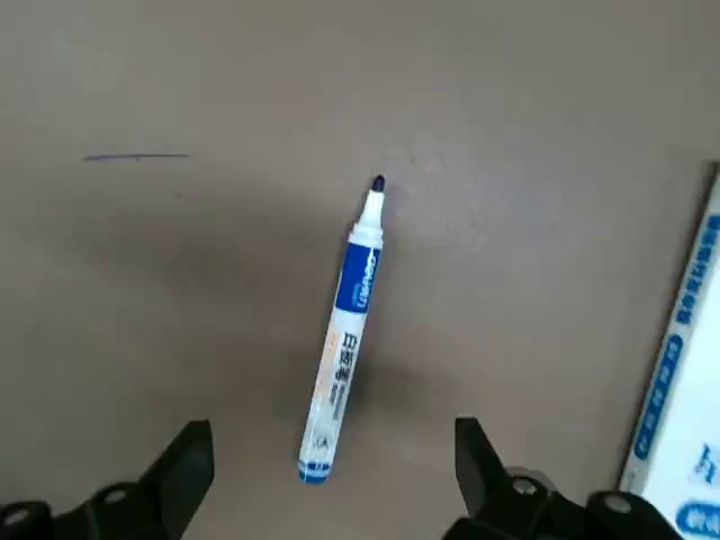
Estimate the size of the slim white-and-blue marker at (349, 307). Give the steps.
Real span ≈ 13.7 cm
Edges: (310, 483), (380, 174)
Span in the image = sqrt((380 - 310)^2 + (483 - 174)^2) = 317 px
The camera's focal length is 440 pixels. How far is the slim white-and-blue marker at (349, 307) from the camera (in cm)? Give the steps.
Depth = focal length * real span / span in the image = 440 * 13.7 / 317 = 19.0 cm
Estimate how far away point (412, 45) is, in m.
0.183
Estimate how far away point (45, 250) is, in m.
0.191
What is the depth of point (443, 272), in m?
0.193
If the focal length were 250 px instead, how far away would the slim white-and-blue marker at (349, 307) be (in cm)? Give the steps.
Depth = focal length * real span / span in the image = 250 * 13.7 / 317 = 10.8 cm
